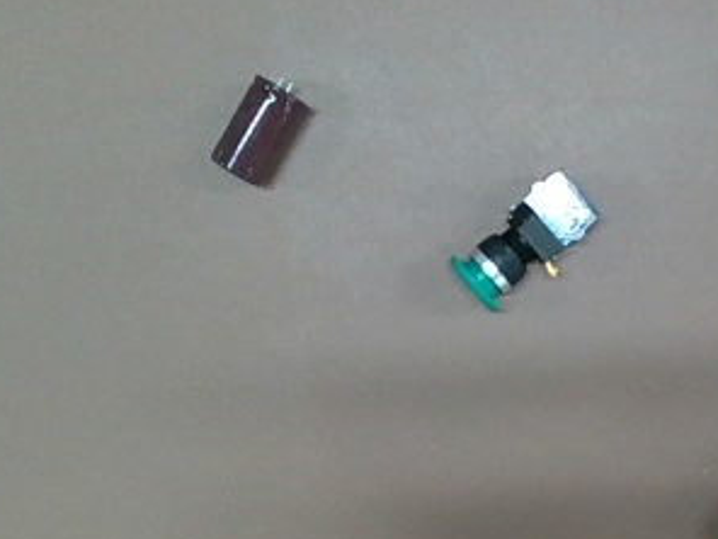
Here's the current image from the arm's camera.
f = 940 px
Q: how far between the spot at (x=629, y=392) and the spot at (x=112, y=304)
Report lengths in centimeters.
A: Roughly 30 cm
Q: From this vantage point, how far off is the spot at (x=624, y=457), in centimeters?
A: Roughly 51 cm
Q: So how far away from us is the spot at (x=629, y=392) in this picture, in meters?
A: Roughly 0.51 m
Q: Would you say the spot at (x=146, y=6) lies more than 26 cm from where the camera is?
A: Yes
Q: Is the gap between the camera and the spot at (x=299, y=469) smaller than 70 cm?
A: Yes
